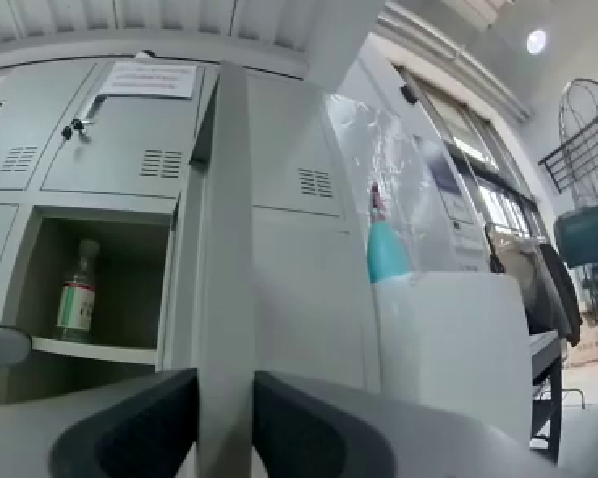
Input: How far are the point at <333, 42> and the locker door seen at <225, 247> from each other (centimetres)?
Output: 159.1cm.
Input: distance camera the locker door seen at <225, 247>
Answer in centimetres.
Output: 10.4cm.
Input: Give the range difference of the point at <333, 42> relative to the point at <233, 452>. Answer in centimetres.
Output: 113.5cm.
